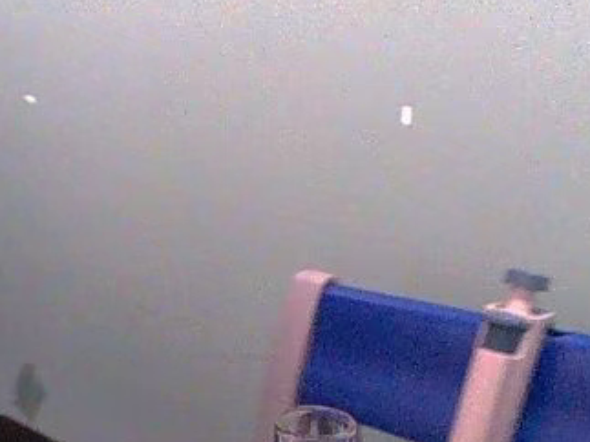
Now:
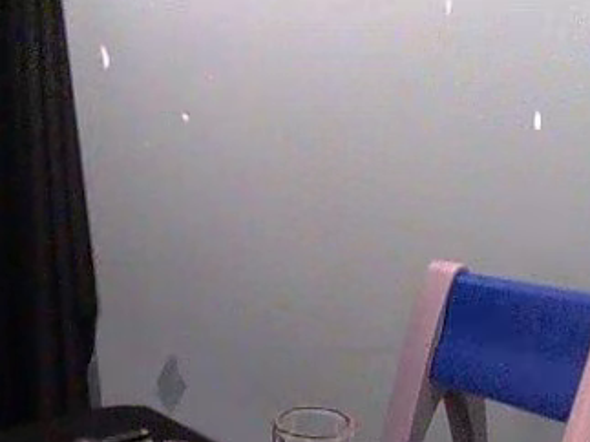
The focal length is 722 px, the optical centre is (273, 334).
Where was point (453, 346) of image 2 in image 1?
[323, 365]
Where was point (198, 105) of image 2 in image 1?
[44, 87]
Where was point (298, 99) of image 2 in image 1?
[154, 84]
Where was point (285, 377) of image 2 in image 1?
[151, 385]
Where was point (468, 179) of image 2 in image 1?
[336, 177]
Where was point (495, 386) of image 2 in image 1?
[367, 410]
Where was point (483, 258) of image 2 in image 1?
[351, 266]
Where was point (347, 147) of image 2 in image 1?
[208, 138]
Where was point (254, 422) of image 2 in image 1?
[120, 434]
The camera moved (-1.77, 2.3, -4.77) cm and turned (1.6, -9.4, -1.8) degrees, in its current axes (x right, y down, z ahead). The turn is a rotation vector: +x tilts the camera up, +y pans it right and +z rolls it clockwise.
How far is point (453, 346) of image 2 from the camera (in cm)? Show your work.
Match in image 1: (323, 365)
Lens distortion: small
Without the rotation = (323, 365) rotated by (-1.6, 9.4, 1.8) degrees = (443, 390)
Disparity in y = 390 - 346 = 44 px
Pixels from centre = 390 - 334 = 56 px
Depth = (focal length × move down - pixels from centre × move ahead) / disparity = (722 × 2.3 - 56 × (-4.77)) / 44 = (1660.6 - (-267.12)) / 44 = 1927.72 / 44 = 43.8 cm
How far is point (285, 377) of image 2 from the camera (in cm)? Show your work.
Match in image 1: (151, 385)
Lens distortion: small
Without the rotation = (151, 385) rotated by (-1.6, 9.4, 1.8) degrees = (269, 403)
Disparity in y = 403 - 377 = 26 px
Pixels from centre = 403 - 334 = 69 px
Depth = (focal length × move down - pixels from centre × move ahead) / disparity = (722 × 2.3 - 69 × (-4.77)) / 26 = (1660.6 - (-329.13)) / 26 = 1989.73 / 26 = 76.5 cm
